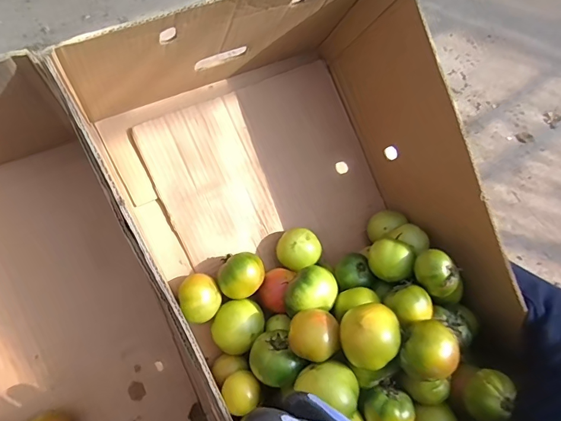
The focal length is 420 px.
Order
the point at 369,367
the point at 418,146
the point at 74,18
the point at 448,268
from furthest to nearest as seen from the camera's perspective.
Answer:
the point at 74,18 > the point at 418,146 > the point at 448,268 > the point at 369,367

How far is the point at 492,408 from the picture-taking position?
0.420m

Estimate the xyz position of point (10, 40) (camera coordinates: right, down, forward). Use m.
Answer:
(-0.675, -0.425, 1.038)

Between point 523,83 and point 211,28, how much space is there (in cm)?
95.0

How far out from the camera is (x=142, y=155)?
52.4 cm

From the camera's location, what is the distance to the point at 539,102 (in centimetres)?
101.4

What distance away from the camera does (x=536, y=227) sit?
2.629 ft

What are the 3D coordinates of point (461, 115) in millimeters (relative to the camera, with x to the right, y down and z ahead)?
(429, -226, 985)

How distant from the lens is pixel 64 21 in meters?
1.102

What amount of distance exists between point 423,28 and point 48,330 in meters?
0.554

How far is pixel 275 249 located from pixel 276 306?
0.260 feet

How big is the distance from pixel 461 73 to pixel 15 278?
105.7 centimetres

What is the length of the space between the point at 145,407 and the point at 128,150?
1.059 feet

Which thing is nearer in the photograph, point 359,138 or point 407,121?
point 407,121

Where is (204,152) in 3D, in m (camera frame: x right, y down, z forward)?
(-0.101, -0.077, 0.552)

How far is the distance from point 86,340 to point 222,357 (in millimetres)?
171

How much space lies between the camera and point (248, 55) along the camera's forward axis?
1.722ft

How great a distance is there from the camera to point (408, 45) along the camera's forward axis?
458 millimetres

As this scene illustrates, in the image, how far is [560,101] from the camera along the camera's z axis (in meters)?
1.018

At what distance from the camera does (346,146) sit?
617 mm

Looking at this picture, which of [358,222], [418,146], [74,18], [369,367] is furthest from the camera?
[74,18]

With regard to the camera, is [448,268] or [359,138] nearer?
[448,268]

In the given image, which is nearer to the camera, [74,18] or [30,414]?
[30,414]
